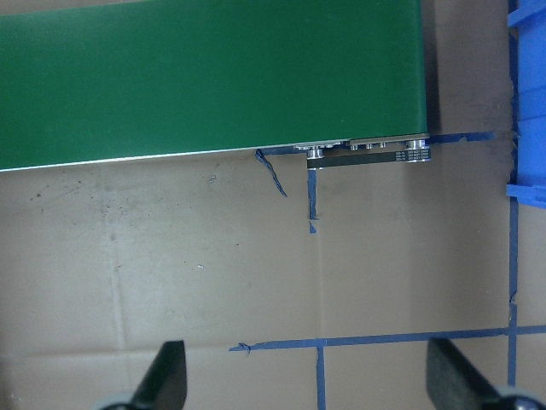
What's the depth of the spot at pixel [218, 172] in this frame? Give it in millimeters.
The depth is 469 millimeters.
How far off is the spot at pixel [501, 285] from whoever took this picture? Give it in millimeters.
Roughly 479 millimeters.
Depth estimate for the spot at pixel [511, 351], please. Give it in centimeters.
Estimated at 48.8 centimeters.
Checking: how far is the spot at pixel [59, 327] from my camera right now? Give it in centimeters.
49.5 centimeters or so.
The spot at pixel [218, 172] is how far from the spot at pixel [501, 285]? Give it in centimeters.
About 36.6 centimeters, straight-line.
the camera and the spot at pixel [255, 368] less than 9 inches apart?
no
